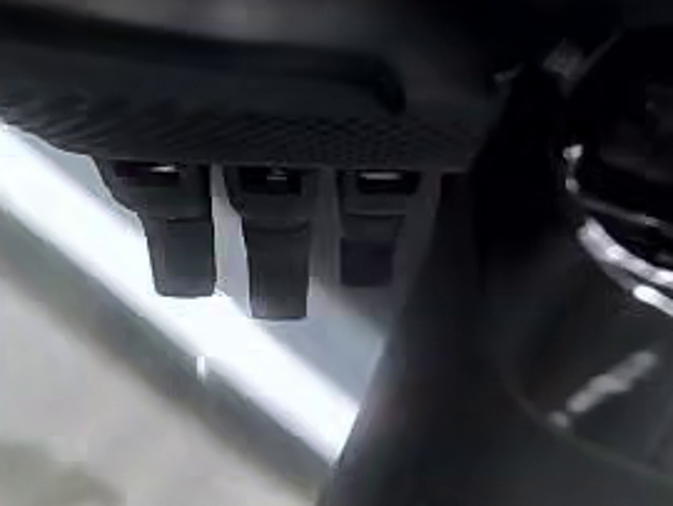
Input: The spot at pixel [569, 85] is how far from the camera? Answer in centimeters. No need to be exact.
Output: Approx. 7 centimeters.
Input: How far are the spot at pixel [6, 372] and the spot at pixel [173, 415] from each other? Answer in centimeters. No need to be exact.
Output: Approx. 16 centimeters.
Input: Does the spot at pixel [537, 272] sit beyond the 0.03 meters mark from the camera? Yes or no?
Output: Yes.
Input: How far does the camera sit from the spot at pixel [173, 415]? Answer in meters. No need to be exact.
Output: Approx. 0.73 meters.
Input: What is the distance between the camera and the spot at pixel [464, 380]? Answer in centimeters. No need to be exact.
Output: Approx. 7 centimeters.
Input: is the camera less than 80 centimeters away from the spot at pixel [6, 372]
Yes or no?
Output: Yes.
